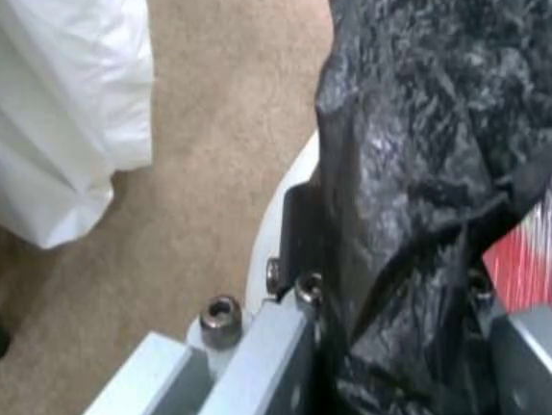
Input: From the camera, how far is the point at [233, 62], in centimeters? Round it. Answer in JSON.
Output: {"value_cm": 68}
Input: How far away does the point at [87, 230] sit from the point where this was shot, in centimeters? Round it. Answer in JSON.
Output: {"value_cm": 49}
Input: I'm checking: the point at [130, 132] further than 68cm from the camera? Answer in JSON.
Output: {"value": false}
